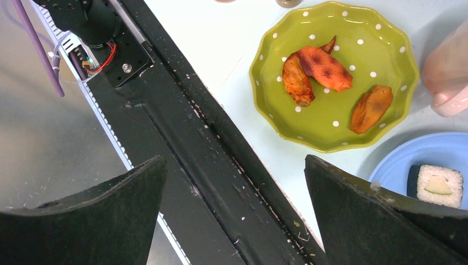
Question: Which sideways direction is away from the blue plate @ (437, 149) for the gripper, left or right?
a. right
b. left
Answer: b.

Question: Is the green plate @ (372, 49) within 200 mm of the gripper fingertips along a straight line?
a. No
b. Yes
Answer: a.

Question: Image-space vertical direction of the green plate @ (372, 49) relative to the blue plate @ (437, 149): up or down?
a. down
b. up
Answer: b.

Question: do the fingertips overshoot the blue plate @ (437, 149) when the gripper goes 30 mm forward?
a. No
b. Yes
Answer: a.

